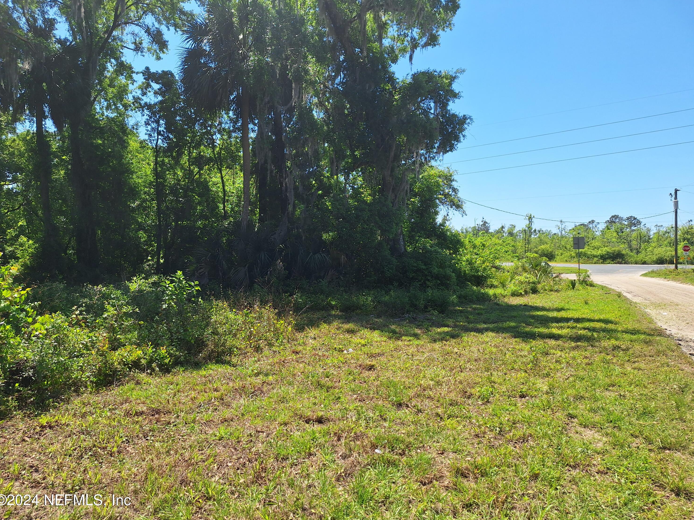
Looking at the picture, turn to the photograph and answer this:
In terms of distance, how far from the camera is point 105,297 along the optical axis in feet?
25.5

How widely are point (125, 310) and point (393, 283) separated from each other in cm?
1025

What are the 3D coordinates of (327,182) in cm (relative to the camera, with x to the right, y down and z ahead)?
(-87, -350, 1667)

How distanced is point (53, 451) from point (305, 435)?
7.21ft

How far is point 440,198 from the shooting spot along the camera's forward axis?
23280 mm

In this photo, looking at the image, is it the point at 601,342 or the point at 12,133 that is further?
the point at 12,133

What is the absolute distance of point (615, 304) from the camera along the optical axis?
12.9 meters

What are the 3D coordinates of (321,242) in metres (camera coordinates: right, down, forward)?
(-1.00, -0.70, 14.73)

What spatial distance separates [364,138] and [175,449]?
1459 centimetres

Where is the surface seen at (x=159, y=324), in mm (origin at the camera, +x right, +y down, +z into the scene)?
(-3319, 1139, 6540)

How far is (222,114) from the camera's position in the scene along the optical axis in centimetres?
1842

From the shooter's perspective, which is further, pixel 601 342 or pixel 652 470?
pixel 601 342

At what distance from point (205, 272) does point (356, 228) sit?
584 centimetres

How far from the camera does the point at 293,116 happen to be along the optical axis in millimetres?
15128

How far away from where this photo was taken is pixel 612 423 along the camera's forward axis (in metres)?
4.04

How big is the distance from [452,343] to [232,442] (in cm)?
522

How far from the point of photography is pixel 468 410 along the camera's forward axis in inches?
171

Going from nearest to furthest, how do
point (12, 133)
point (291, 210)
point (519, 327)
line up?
point (519, 327) → point (291, 210) → point (12, 133)

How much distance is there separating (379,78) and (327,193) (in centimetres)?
538

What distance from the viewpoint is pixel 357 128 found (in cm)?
1610

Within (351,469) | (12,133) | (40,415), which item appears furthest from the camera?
(12,133)

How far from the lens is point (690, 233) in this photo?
51556mm

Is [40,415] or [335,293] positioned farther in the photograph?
[335,293]
